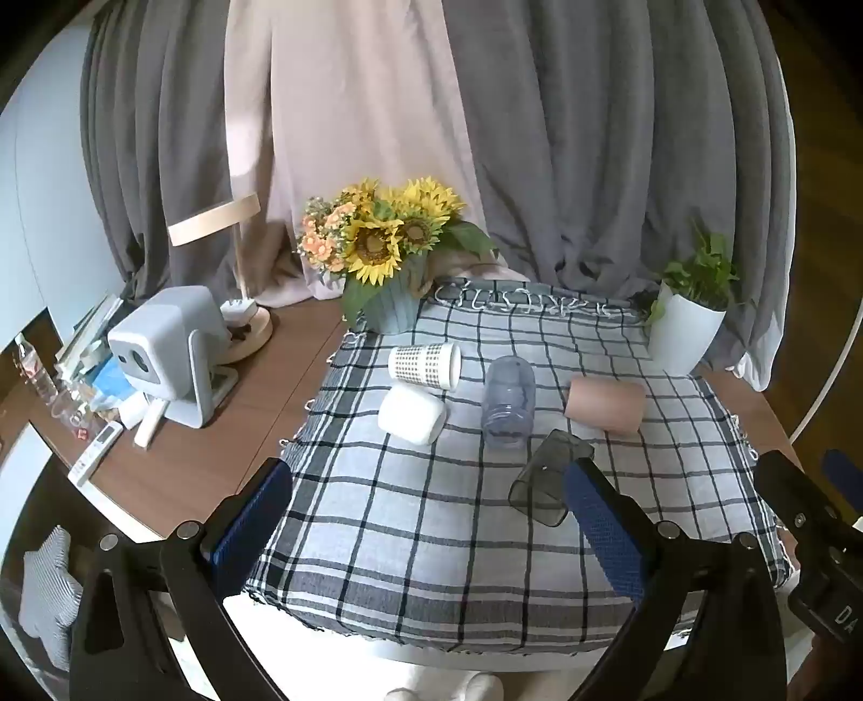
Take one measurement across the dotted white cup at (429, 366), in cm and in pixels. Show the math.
Real size ≈ 11.0 cm
Opposite edges: (388, 366), (460, 366)
Apparent size = 460 − 388 = 72 px
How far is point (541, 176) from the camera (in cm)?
48.1
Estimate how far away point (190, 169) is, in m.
0.495
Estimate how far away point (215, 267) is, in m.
0.730
